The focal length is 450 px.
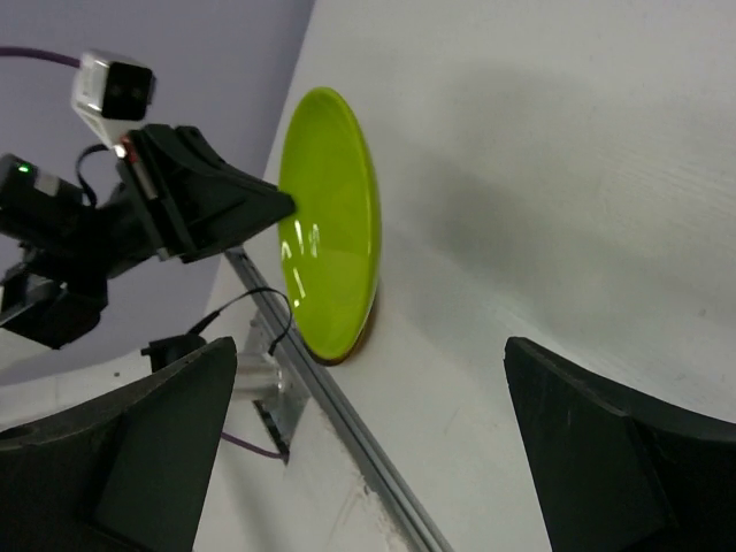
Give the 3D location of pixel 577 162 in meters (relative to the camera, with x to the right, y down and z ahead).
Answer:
(0.145, -0.082, 0.318)

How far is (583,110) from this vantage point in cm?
31.8

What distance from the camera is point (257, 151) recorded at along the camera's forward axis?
76.7 cm

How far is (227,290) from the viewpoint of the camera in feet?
2.64

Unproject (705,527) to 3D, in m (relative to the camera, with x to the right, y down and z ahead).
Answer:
(0.047, 0.035, 0.063)

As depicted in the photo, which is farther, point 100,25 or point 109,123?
point 100,25

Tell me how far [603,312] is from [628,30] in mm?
188

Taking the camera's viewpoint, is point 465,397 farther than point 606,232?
Yes

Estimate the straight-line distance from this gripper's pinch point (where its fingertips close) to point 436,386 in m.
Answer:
0.27

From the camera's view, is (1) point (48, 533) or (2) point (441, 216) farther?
(2) point (441, 216)

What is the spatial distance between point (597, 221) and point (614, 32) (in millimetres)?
129

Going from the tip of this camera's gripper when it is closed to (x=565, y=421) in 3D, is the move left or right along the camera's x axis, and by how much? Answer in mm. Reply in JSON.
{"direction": "right", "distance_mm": 46}

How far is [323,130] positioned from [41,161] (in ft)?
1.82

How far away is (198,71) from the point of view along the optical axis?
0.67 m

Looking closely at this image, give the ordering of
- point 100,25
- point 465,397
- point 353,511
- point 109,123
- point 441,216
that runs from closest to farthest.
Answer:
point 109,123 < point 465,397 < point 441,216 < point 353,511 < point 100,25

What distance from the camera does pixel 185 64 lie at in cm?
65.4

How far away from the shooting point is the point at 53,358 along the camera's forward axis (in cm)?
75.4

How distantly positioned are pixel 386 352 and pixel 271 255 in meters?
0.31

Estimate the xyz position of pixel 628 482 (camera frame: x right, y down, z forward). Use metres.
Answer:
(0.045, 0.036, 0.079)

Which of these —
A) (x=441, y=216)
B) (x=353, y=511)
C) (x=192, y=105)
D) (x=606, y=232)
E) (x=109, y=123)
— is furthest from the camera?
(x=192, y=105)

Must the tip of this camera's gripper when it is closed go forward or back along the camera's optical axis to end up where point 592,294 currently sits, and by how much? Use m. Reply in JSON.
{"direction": "forward", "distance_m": 0.154}

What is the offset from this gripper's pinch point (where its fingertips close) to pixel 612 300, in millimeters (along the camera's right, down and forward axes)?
(157, -9, 143)

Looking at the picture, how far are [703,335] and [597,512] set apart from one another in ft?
0.70

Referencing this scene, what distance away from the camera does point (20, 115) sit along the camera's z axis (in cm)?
59.0

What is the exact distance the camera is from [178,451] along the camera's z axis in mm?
106

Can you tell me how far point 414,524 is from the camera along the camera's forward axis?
0.41 m

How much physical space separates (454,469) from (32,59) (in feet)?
2.28
